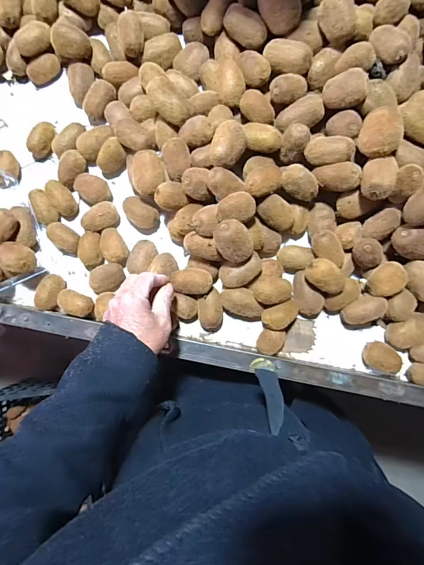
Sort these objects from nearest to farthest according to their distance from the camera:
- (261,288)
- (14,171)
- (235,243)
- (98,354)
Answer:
(98,354)
(235,243)
(261,288)
(14,171)

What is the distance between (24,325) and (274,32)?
0.576 metres

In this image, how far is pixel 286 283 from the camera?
0.491 m

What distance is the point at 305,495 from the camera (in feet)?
0.660

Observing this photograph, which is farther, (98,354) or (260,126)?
(260,126)

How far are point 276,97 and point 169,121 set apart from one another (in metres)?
0.158

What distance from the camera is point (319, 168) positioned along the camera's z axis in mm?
474

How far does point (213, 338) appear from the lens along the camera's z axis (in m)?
0.540

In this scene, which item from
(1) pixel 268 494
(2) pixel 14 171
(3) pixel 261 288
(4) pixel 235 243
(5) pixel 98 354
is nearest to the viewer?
(1) pixel 268 494

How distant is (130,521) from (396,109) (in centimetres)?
52.9

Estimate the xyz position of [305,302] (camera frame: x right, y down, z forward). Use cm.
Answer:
(14.0, 3.1, 50.6)

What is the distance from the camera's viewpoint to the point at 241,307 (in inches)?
19.71

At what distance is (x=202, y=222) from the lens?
1.505 feet

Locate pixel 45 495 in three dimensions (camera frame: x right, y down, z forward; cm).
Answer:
(-15.5, 19.8, 31.2)

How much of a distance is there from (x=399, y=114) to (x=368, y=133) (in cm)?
5.1

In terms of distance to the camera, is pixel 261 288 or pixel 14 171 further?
pixel 14 171

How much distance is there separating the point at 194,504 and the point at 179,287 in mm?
307

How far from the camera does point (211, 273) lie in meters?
0.507

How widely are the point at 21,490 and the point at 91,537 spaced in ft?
0.527

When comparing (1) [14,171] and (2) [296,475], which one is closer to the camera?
(2) [296,475]

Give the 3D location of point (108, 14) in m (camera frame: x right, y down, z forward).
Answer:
(-0.162, -0.419, 0.526)

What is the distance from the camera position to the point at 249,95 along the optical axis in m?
0.493

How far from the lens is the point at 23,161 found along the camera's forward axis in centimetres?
55.4
